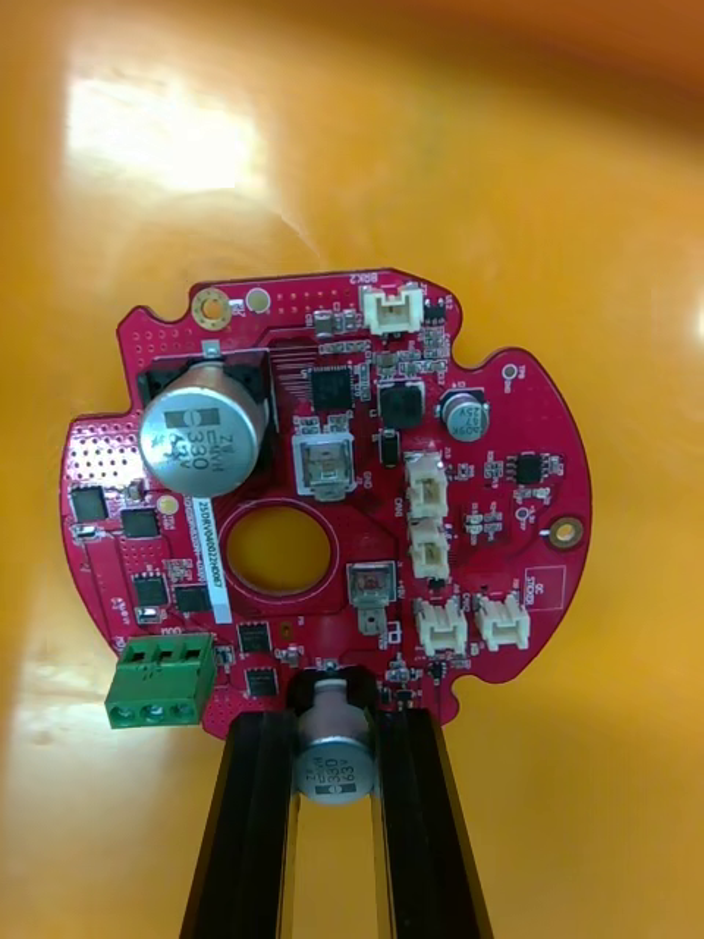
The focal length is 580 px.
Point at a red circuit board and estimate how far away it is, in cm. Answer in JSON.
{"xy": [495, 533], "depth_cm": 10.5}
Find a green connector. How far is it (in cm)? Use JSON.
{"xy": [150, 680], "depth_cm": 9.7}
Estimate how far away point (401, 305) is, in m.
0.09
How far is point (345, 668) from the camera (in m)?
0.11
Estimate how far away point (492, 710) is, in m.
0.12
